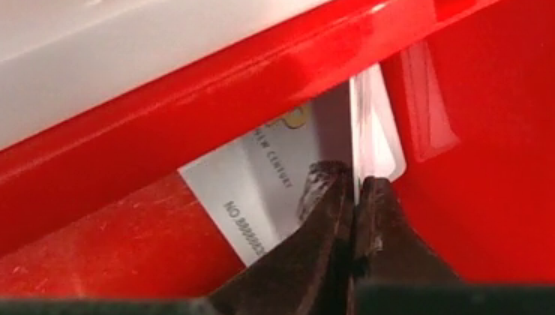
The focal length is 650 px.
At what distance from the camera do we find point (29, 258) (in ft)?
0.557

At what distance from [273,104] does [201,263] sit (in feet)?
0.388

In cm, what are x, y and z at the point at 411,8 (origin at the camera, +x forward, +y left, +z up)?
(8.3, -1.8, 2.0)

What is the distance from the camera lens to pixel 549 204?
0.447 ft

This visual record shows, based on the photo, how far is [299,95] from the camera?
83mm

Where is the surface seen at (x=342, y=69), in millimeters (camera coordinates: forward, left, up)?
(83, -9, 11)

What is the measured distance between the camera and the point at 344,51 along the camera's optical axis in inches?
3.24

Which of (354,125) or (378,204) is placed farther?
(354,125)

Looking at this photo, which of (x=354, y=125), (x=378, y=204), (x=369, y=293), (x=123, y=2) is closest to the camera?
(x=369, y=293)

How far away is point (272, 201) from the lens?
18.6cm

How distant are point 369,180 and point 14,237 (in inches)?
3.00

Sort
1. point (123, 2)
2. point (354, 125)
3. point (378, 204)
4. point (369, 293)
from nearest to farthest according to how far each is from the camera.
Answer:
point (369, 293) < point (123, 2) < point (378, 204) < point (354, 125)

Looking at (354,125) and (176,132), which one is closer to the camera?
(176,132)

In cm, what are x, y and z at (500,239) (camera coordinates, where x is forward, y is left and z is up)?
(16.8, -6.0, -2.2)

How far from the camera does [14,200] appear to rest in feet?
0.245

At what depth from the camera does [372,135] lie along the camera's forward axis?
18.8 centimetres

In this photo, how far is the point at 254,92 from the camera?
80 millimetres

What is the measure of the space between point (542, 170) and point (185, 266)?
0.339ft

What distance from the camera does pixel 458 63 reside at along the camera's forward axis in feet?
0.476

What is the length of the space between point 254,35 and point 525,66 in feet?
0.214

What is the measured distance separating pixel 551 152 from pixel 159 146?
84 mm

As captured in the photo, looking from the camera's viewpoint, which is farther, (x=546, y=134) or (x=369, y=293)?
(x=546, y=134)

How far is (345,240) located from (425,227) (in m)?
0.098
